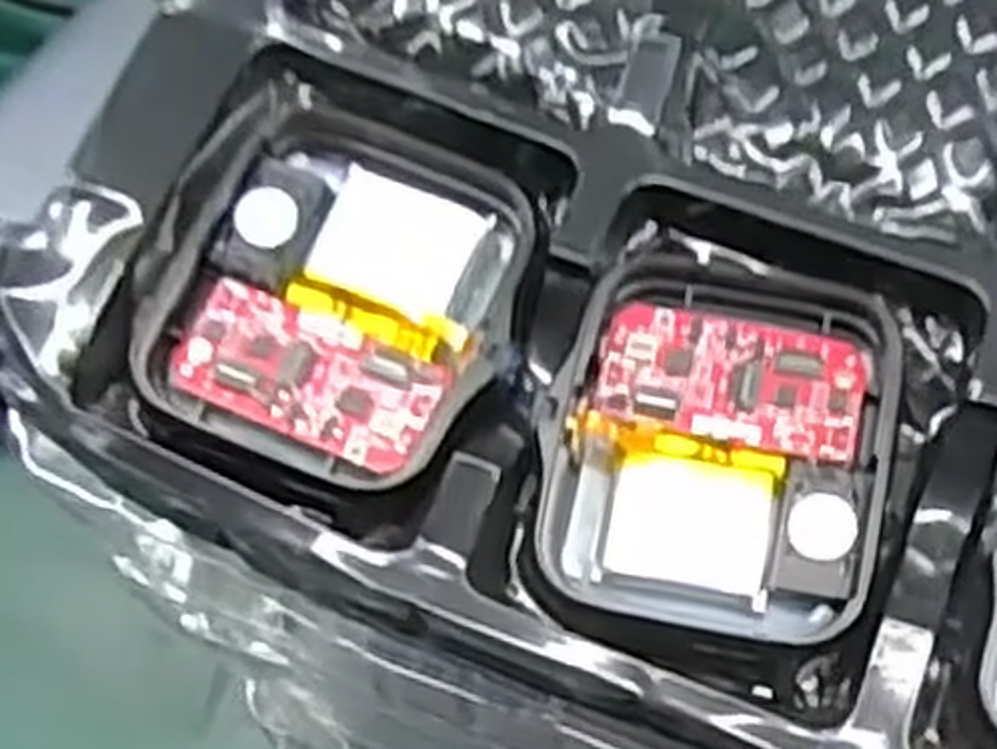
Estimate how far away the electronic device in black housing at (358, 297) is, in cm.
16.7
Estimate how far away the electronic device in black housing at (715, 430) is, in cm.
16.0
